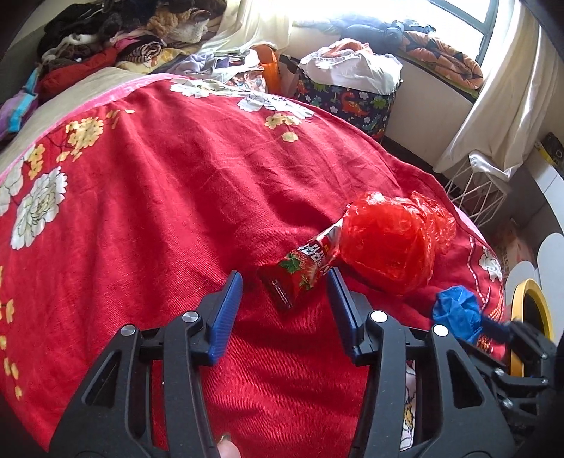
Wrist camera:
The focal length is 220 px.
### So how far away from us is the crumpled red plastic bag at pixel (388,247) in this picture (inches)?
Roughly 4.1 in

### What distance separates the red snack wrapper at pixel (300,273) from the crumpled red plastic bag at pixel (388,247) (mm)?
Roughly 49 mm

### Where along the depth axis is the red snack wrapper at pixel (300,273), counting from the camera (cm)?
Roughly 11.5 cm

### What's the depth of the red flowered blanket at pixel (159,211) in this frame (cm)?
Roughly 12.7 cm

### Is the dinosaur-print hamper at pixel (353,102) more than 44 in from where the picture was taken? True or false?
False

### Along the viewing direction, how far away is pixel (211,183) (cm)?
Roughly 16.2 cm

